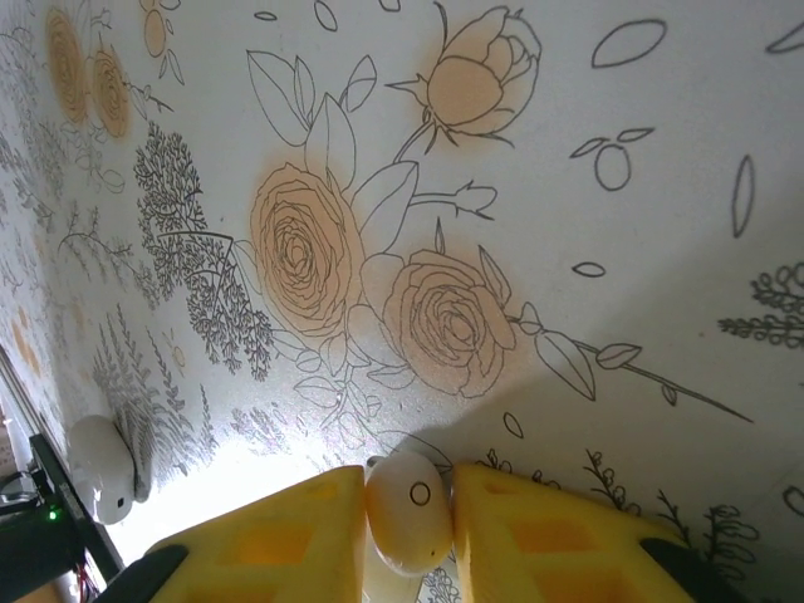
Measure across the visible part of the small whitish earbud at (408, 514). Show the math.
True size ≈ 2.2 cm
Opposite edges: (396, 453), (420, 573)
Size in pixels = √((420 - 396)² + (573 - 453)²) = 122 px
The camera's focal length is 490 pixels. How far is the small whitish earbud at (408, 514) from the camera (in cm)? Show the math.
Distance = focal length × true size / size in pixels = 490 × 2.2 / 122 = 8.8 cm
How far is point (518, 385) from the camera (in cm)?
7.9
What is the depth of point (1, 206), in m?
0.325
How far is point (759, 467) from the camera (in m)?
0.058
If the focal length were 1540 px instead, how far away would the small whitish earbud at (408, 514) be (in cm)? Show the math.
Distance = focal length × true size / size in pixels = 1540 × 2.2 / 122 = 27.8 cm
